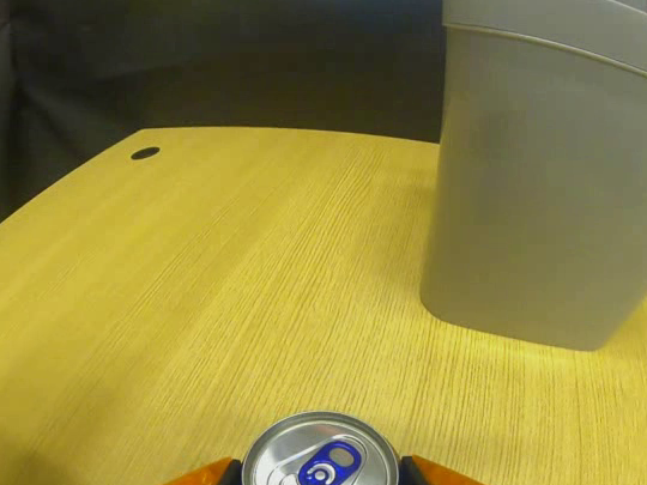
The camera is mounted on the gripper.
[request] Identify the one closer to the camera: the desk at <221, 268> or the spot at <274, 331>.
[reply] spot at <274, 331>
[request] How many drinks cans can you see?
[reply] Just one.
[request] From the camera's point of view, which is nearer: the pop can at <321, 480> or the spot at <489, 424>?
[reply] pop can at <321, 480>
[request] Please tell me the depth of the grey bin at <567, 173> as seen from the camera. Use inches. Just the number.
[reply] 7.1
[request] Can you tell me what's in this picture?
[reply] A drinks can with a blue pull tab is between the orange-tipped fingers of a gripper, above a light wooden table with a grey bin standing on it.
